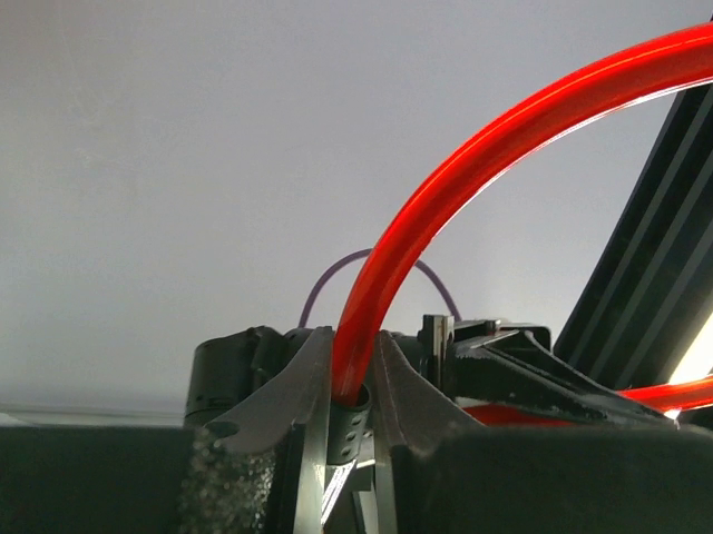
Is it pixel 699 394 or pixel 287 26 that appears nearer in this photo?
pixel 699 394

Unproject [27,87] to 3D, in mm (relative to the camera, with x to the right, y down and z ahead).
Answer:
(-390, -213, 566)

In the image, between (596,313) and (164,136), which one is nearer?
(164,136)

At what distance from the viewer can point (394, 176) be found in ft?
2.257

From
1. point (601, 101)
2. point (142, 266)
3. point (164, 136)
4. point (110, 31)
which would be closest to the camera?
point (601, 101)

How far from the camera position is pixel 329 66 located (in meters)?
0.611

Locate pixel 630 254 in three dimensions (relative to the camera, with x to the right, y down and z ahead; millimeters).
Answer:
(1166, -54, 2021)

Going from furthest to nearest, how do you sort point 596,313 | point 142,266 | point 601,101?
point 596,313, point 142,266, point 601,101

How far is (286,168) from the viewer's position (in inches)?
26.05

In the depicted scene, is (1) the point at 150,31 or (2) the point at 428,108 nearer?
(1) the point at 150,31

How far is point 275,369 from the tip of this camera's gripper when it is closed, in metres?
0.169

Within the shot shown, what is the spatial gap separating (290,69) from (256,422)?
0.603m

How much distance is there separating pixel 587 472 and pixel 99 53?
674 millimetres

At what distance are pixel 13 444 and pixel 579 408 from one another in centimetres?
18.4

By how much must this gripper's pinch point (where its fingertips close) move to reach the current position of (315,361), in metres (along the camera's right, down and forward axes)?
(-0.008, 0.001, -0.040)

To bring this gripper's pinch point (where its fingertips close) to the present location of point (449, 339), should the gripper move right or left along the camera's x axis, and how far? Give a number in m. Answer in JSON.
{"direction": "right", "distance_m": 0.044}

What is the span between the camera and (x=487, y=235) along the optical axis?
2.457ft

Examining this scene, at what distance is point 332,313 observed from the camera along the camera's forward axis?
0.776 metres

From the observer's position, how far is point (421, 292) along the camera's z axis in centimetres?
78.4

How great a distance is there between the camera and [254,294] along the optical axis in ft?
2.441

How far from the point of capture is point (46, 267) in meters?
0.673

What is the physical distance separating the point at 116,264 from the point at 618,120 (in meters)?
0.753

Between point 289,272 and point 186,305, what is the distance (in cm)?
16.7

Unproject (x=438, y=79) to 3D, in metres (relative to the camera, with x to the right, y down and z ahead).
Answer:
(0.108, -0.247, 0.631)

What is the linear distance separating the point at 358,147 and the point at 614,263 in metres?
1.809

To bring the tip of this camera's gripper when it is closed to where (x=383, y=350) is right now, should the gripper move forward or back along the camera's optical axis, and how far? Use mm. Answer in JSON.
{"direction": "back", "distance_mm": 34}

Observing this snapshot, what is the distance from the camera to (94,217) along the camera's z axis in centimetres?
65.2
